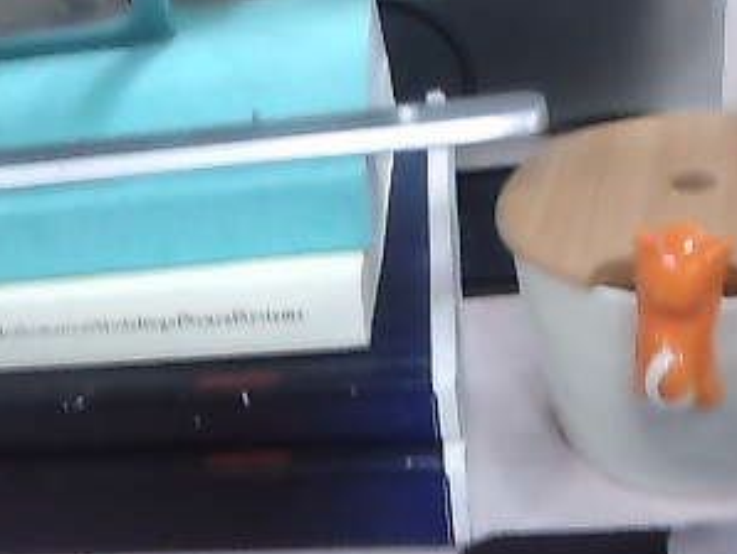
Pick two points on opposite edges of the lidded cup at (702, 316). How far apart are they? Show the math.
Real size ~ 11.4 cm
Edges: (702, 112), (702, 490)
Size in pixels = 490 - 112 = 378 px
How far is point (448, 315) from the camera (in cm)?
33.8
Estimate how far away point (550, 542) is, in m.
0.312
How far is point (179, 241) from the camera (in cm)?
33.3
